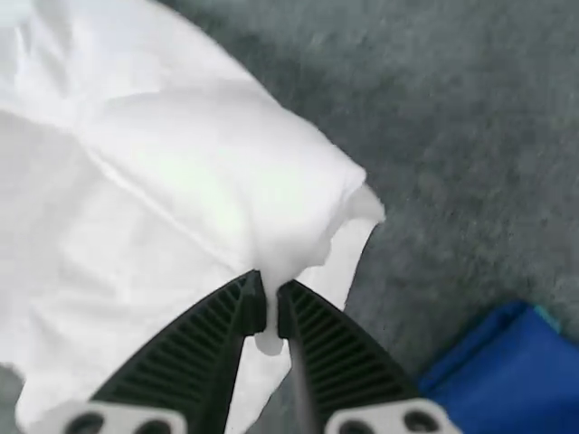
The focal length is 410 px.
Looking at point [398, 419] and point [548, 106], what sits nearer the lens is point [398, 419].
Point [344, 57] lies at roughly twenty-two centimetres from the camera.
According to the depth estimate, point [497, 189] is twenty-four centimetres from the camera.
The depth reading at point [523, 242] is twenty-five centimetres.
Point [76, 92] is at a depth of nineteen centimetres.
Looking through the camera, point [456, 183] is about twenty-four centimetres away.
